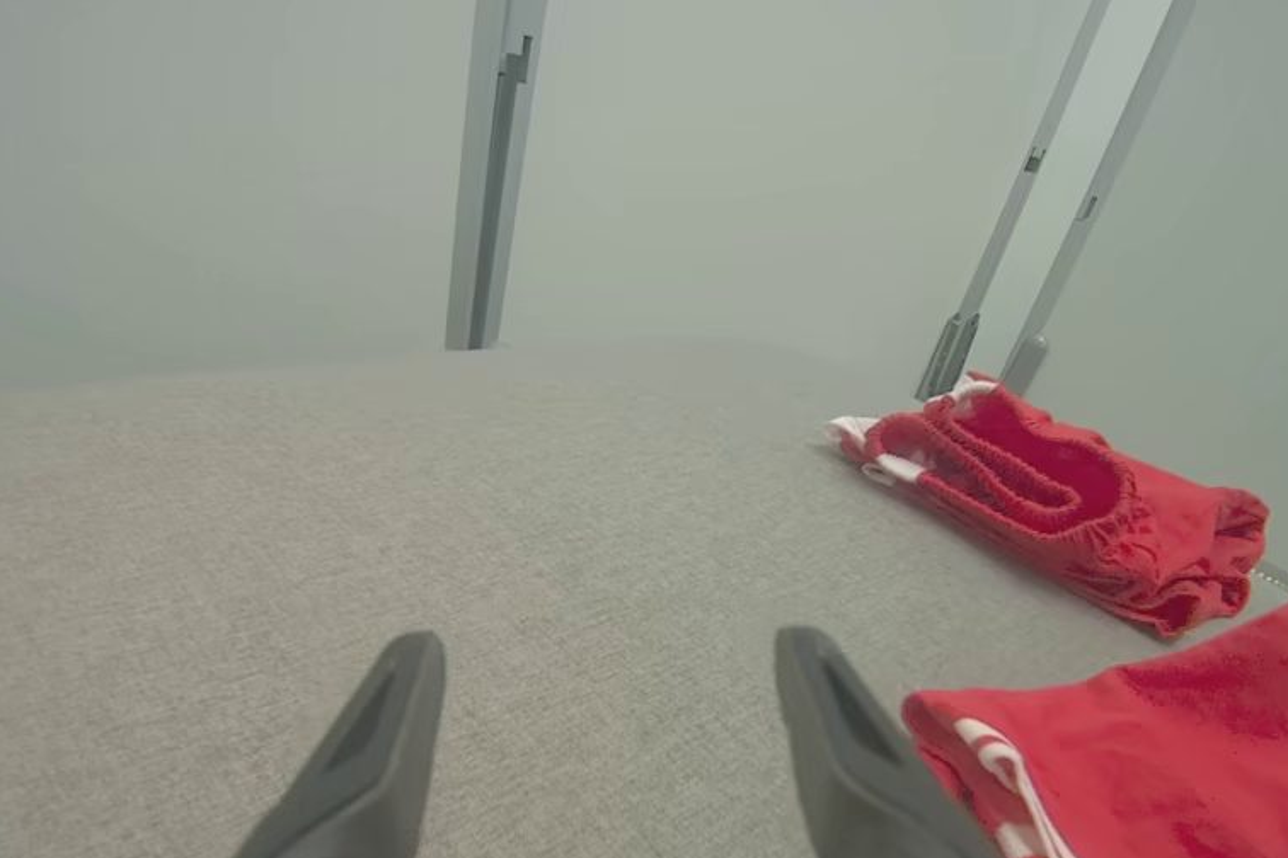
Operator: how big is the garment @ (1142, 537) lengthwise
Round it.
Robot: close to 0.17 m
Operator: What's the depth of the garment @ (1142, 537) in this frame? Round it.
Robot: I'd say 0.35 m.
